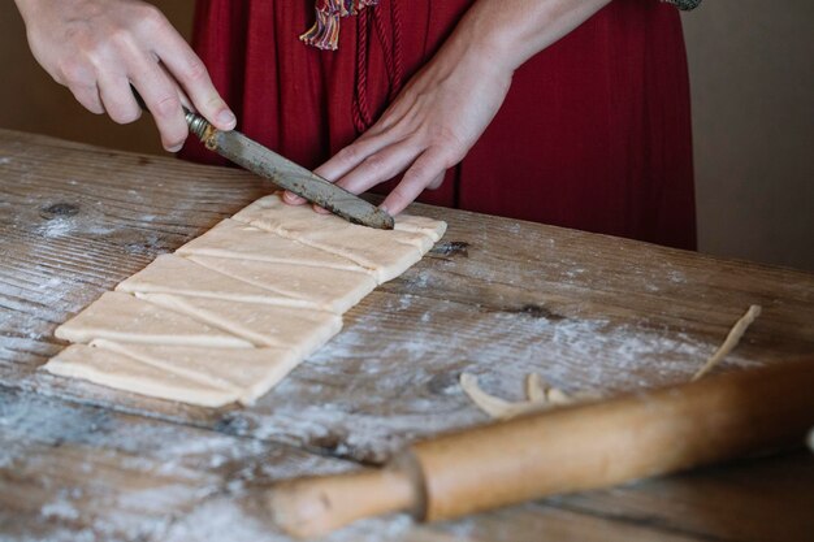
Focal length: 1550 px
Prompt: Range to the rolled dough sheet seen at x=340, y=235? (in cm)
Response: Around 107.4 centimetres.

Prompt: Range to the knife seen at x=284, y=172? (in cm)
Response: Around 109.1 centimetres.

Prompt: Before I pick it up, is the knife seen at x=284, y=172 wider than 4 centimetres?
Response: No.

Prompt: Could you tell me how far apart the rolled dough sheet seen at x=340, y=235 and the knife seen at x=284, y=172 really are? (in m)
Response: Around 0.063 metres.

